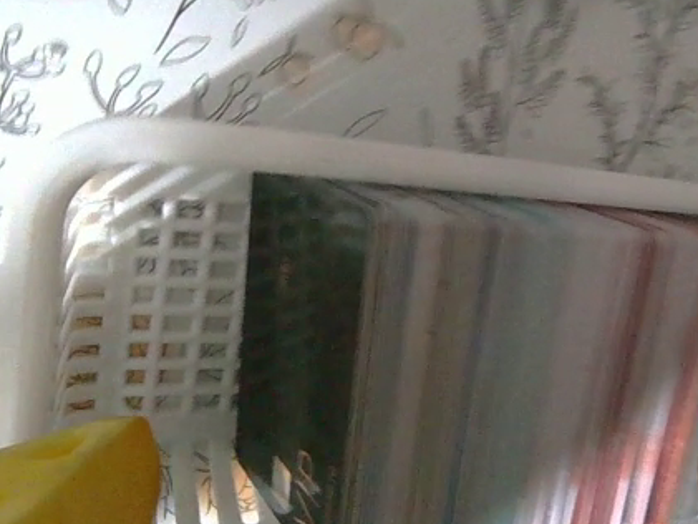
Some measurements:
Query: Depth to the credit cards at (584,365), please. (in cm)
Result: 14.9 centimeters
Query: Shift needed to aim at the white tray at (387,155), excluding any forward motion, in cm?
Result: left: 0.8 centimeters and up: 2.3 centimeters
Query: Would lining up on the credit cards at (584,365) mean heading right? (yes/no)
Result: yes
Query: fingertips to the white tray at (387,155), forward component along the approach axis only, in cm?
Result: 5.5 centimeters
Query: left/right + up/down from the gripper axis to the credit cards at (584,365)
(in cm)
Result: right: 3.6 centimeters and down: 2.6 centimeters
